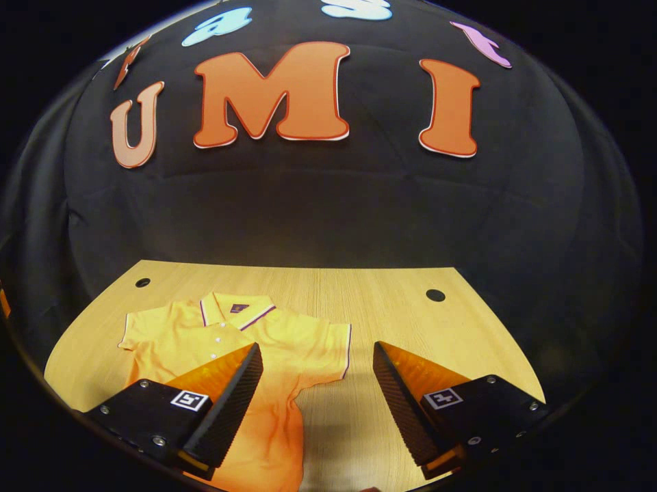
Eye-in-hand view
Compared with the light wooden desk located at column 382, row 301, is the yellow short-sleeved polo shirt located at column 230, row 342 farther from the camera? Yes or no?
no
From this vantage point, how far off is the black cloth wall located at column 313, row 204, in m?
0.484
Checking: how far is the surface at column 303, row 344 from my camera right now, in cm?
33.5
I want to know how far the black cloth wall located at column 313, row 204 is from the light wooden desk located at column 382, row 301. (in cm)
28.5
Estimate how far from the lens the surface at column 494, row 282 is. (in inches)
23.5
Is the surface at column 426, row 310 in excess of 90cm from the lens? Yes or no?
no
